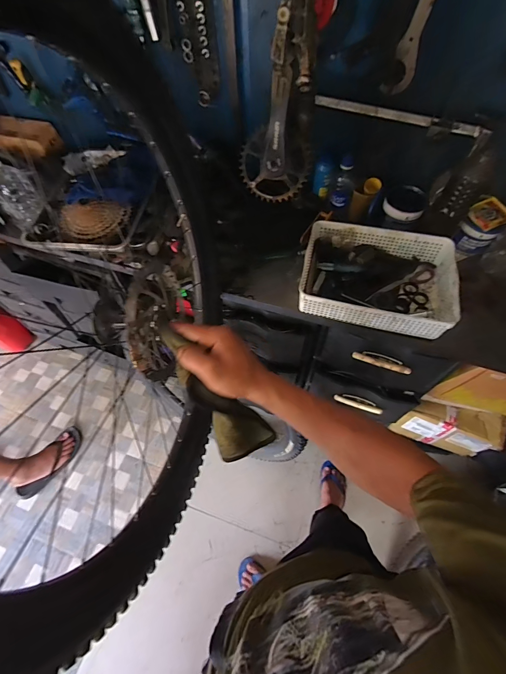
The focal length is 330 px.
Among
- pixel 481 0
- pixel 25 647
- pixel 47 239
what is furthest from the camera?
pixel 47 239

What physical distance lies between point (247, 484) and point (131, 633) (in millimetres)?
618

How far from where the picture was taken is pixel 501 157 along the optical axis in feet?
2.452

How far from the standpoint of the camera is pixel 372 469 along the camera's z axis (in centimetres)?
39.2

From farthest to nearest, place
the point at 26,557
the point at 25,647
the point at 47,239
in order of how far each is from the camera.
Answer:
the point at 26,557 → the point at 47,239 → the point at 25,647

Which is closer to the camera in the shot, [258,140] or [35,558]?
[258,140]

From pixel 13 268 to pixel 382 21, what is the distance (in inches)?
46.80

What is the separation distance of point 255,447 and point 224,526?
104.5 cm

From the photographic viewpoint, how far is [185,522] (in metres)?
1.297

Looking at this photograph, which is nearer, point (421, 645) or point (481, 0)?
point (421, 645)

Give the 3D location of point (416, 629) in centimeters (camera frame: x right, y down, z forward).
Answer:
(11.8, 21.1, 23.8)

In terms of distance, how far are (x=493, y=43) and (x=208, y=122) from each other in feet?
2.002

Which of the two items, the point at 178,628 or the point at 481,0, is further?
the point at 178,628

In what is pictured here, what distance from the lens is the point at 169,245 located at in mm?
866

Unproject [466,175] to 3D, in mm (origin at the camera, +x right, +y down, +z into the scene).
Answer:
(435, -329, 669)

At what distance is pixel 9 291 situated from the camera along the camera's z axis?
1282 millimetres

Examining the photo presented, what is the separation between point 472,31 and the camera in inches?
23.95

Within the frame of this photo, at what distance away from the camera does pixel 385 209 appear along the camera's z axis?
2.771ft

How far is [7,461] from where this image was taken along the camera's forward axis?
133.9 centimetres

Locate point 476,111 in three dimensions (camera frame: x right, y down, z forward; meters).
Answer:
(0.462, -0.466, 0.681)

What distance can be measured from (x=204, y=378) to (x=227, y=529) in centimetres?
116.9

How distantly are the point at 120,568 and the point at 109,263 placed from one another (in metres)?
0.678

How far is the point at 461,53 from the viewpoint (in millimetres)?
637
